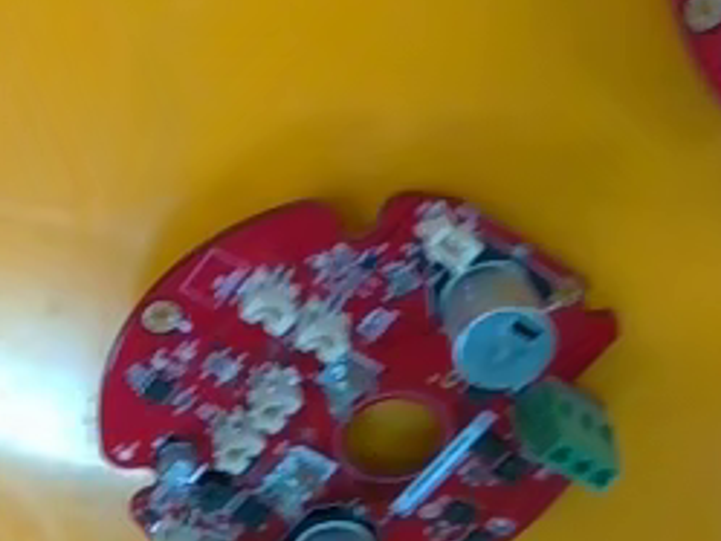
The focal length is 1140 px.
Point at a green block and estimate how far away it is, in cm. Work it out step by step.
Location: (554, 423)
Opposite edges: (513, 406), (617, 458)
Span in the image = sqrt((617 - 513)^2 + (458 - 406)^2) = 116 px
Real span: about 2.0 cm
Depth = focal length * real span / span in the image = 1140 * 2.0 / 116 = 19.7 cm
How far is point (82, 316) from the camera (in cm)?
21.2
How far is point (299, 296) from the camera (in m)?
0.192
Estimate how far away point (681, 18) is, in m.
0.169
